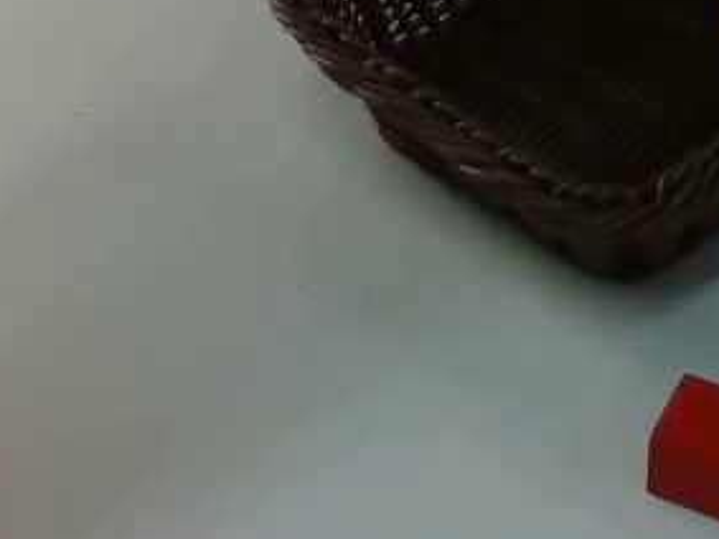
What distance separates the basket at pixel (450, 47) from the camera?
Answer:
I'd say 24.1 in.
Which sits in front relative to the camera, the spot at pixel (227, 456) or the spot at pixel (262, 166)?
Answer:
The spot at pixel (227, 456) is nearer.
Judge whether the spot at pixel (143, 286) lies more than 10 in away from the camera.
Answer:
yes
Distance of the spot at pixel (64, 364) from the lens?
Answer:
Approximately 21.1 in.
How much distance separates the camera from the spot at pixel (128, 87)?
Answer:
Approximately 25.2 in.
